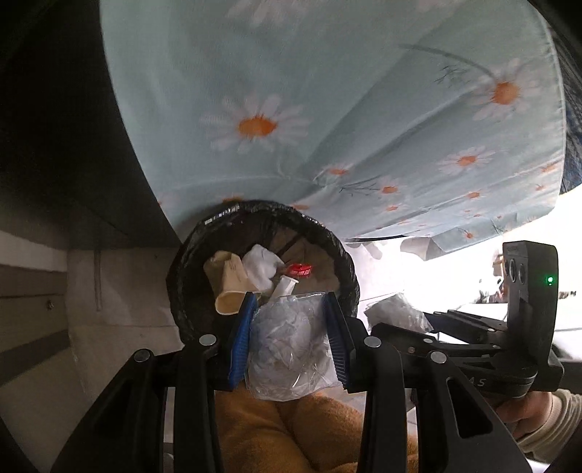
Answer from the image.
The camera's distance to the surface at (162, 152) comes out to 11.5 cm.
Looking at the surface at (366, 148) and the surface at (386, 116), the camera sits closer to the surface at (386, 116).
The z-distance from the camera to the surface at (316, 343) is 9.4 cm.
Of the surface at (471, 166) and the surface at (308, 349), the camera is closer to the surface at (308, 349).
The distance from the surface at (162, 152) to the surface at (319, 175) is 14.3 cm.
The depth of the surface at (319, 175) is 20.9 cm.
